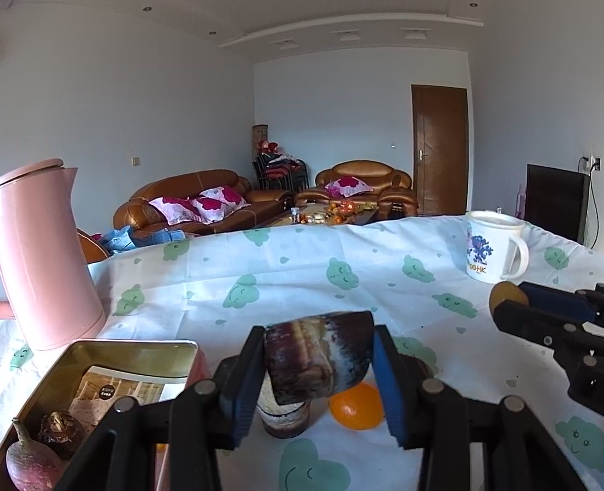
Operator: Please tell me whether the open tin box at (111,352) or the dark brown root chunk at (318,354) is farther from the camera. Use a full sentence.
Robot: Between the dark brown root chunk at (318,354) and the open tin box at (111,352), the one that lies farther from the camera is the open tin box.
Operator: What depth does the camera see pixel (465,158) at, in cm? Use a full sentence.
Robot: From the lens, pixel (465,158) is about 367.5 cm away.
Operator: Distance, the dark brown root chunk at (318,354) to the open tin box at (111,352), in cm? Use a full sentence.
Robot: A straight line from the dark brown root chunk at (318,354) to the open tin box at (111,352) would be 22.4 cm long.
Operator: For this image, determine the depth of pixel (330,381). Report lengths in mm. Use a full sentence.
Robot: From the viewpoint of this photo, pixel (330,381) is 98 mm away.
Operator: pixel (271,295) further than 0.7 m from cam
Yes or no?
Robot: no
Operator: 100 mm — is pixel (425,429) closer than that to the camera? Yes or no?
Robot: yes
